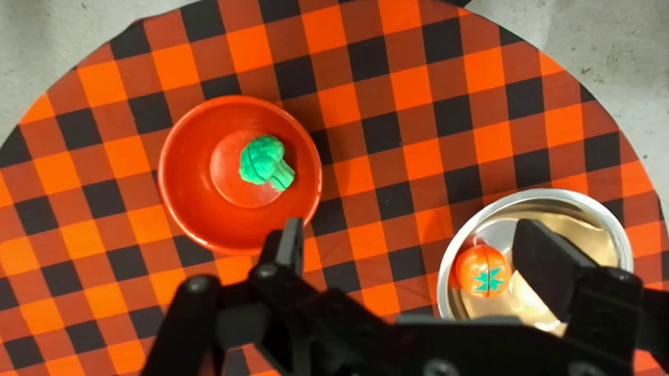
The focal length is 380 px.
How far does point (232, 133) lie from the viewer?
1.417 ft

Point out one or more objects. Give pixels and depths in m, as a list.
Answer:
- red bowl (181,198): 0.414 m
- green broccoli (266,162): 0.397 m

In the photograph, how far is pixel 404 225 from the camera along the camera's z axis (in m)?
0.455

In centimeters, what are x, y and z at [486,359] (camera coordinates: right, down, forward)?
(3.4, 3.8, 8.6)

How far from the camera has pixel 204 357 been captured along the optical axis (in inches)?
3.32

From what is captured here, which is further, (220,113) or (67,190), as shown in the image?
(67,190)

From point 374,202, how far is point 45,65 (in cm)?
130.6

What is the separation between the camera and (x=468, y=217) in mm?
455

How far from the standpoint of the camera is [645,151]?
124.4 centimetres

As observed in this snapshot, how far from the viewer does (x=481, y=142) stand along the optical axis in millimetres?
437

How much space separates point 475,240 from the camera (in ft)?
1.477

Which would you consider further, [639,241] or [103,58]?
[639,241]

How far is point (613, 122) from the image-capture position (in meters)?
0.434

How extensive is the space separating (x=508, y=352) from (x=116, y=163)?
18.55 inches

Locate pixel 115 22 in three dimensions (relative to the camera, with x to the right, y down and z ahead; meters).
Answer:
(-0.685, -0.523, 1.196)

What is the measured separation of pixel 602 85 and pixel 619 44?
0.126 metres

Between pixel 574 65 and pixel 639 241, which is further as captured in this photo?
pixel 574 65

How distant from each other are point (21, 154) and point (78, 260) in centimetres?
14.0
